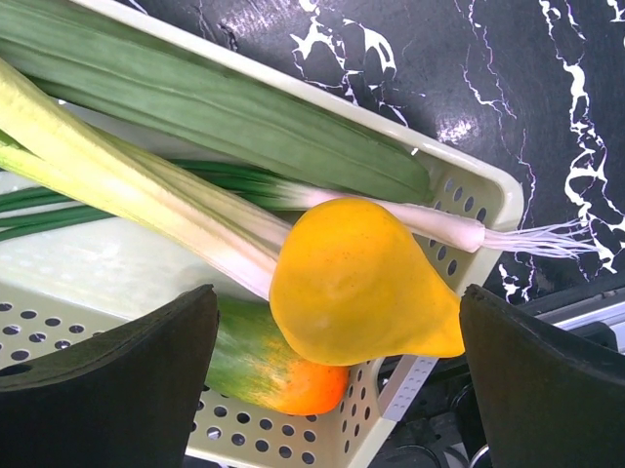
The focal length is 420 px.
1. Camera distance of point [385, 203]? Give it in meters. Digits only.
0.203
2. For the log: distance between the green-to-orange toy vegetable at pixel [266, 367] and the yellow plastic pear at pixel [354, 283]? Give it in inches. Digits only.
4.8
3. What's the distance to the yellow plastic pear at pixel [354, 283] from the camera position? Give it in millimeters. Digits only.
151
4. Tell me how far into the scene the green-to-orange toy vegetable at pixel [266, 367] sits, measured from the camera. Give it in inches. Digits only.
9.8
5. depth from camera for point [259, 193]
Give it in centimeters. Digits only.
23.2
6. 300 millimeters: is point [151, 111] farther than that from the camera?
No.
